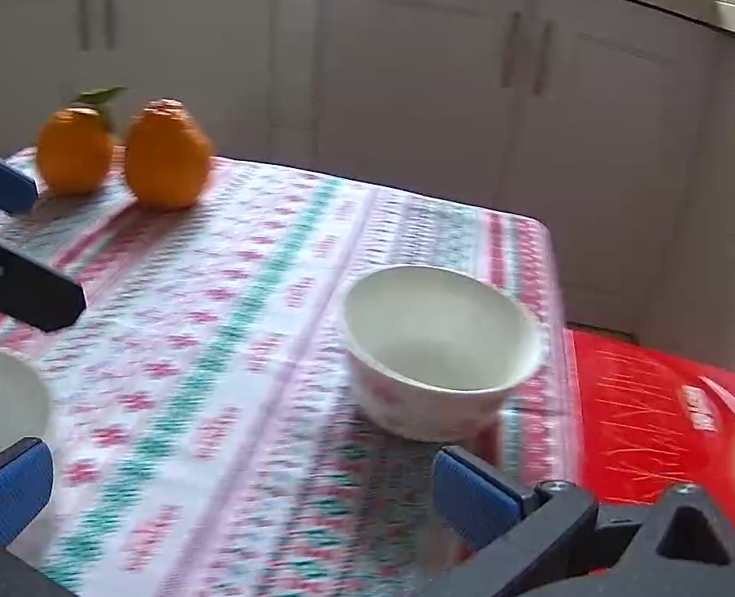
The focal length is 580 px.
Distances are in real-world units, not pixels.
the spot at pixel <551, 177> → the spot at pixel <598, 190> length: 0.101 meters.
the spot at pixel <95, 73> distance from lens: 1.084 meters.
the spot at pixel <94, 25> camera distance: 1.027 meters.
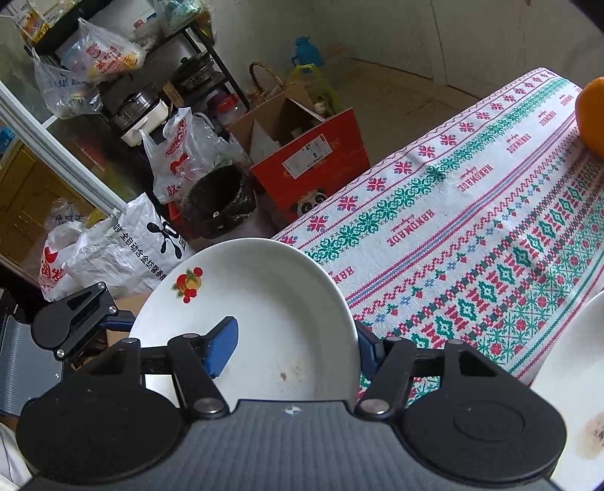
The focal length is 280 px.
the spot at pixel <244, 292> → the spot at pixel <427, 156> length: 0.182 meters.
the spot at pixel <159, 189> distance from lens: 1.089 meters.
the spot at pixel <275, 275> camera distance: 0.170 meters.
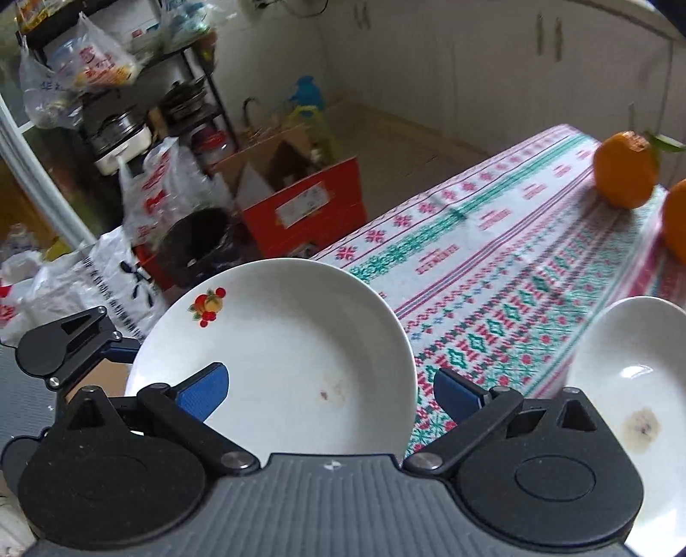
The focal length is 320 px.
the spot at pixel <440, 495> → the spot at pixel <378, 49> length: 1.555 meters.
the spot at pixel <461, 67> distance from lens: 0.860 meters.
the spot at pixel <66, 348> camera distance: 0.162 meters.
